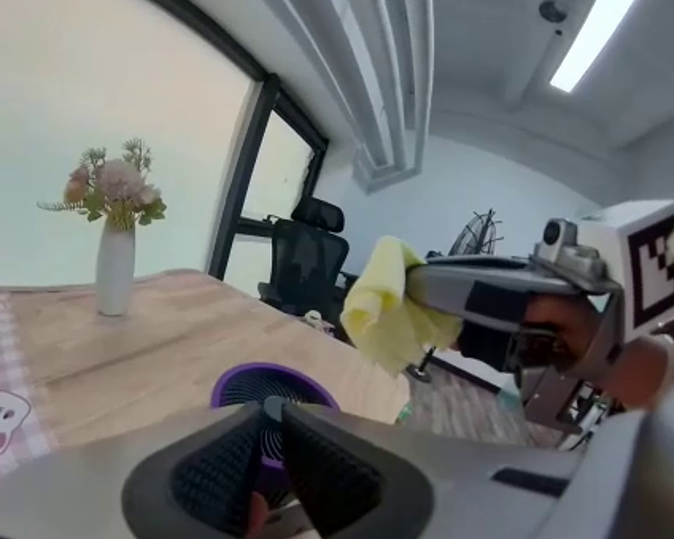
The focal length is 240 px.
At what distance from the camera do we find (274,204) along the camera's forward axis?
1.722 metres

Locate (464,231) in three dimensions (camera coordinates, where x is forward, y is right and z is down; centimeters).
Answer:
(249.8, 134.6, -40.1)

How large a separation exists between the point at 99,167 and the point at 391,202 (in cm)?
287.9

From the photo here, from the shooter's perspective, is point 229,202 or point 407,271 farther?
point 229,202

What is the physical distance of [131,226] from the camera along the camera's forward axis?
1.070ft

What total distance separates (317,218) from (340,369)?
3.654 ft

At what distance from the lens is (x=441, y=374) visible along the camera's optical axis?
8.454ft

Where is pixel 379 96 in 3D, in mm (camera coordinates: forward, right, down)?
(1552, 348, -1214)

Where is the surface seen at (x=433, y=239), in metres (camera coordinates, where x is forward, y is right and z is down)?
(2.771, 1.099, -0.345)

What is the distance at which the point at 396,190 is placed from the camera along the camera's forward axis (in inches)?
112.50

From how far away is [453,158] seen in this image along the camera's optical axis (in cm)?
269.4

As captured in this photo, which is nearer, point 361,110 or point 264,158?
point 264,158

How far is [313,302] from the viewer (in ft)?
4.997

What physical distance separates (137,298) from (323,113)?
166.7 cm

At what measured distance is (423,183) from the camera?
278.5 cm

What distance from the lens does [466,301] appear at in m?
0.144

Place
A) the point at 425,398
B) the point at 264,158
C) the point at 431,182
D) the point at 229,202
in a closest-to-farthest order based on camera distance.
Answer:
the point at 229,202, the point at 264,158, the point at 425,398, the point at 431,182

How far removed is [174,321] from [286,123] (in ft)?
5.090

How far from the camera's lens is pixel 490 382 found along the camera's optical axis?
2.576m

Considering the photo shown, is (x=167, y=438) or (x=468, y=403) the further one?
(x=468, y=403)

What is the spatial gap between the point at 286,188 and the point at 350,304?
183.3 centimetres

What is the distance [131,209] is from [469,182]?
3144mm

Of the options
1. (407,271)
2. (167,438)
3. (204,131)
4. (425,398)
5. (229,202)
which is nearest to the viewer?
(167,438)
